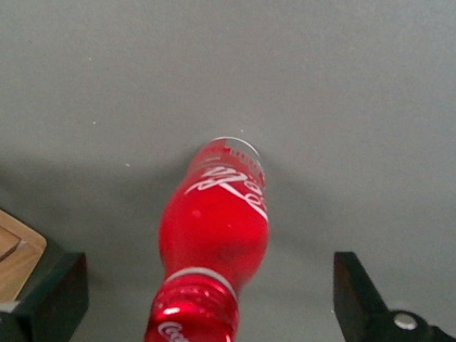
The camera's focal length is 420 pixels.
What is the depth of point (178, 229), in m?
0.178
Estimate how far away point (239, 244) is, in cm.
17.4
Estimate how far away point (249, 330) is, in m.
0.325
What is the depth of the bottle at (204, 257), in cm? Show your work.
Actual size ≈ 4.3 cm
Edge pixels: (159, 251), (258, 265)
Size in the image = √((258 − 159)² + (265 − 251)²) = 100 px
Distance from the camera = focal length × actual size / size in the image = 420 × 4.3 / 100 = 18.1 cm
